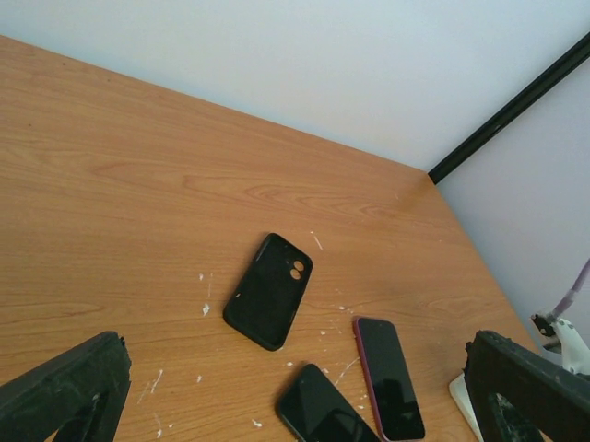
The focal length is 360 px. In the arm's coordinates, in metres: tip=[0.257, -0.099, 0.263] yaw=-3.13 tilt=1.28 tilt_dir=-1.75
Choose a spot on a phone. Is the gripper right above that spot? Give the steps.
Phone: at (392, 395)
Spot straight below the gripper: below the picture
Gap right in the picture ≈ 0.288 m
Gap up in the picture ≈ 0.118 m
Picture right, in the arm's axes = (cos(yaw), sin(yaw)) = (cos(-3.13), sin(-3.13)) = (-1.000, -0.012)
Picture up, in the arm's axes = (-sin(yaw), cos(yaw)) = (0.012, -1.000)
Move = gap right × picture right + gap up × picture up = 0.288 × (-1.000, -0.012) + 0.118 × (0.012, -1.000) = (-0.287, -0.121) m
Target = tip + move = (0.257, -0.099) + (-0.287, -0.121) = (-0.030, -0.220) m
Length of the move = √((-0.287)² + (-0.121)²) = 0.311 m
Lined up (within 0.02 m)? 0.311 ≥ 0.02, so no
